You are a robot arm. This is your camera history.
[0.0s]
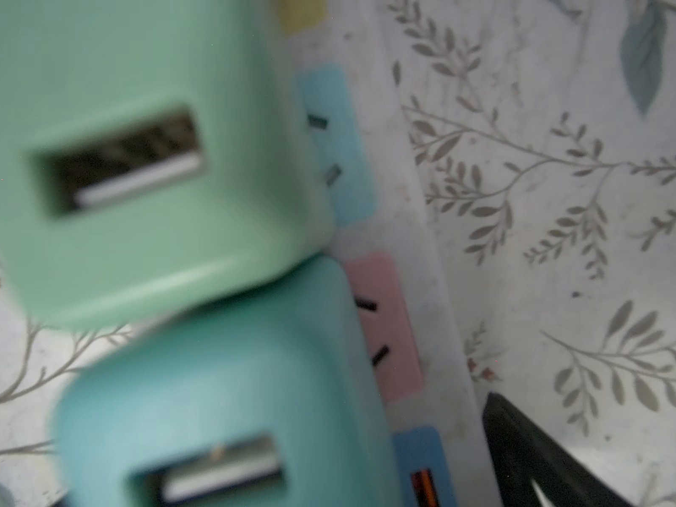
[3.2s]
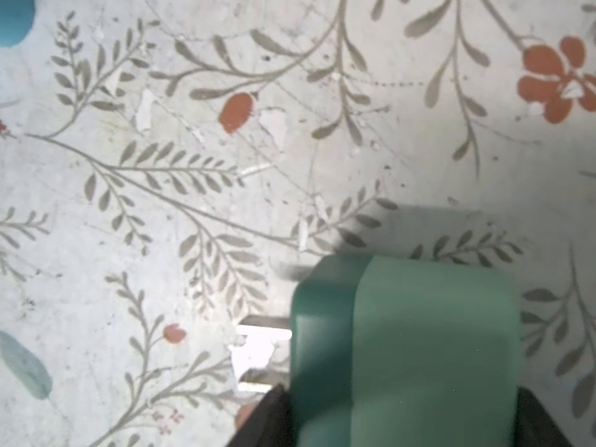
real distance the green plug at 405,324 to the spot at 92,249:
0.096m
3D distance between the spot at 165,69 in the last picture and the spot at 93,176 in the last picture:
0.035m
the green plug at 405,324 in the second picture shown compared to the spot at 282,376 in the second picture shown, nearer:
the green plug at 405,324 in the second picture shown
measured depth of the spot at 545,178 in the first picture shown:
0.094m
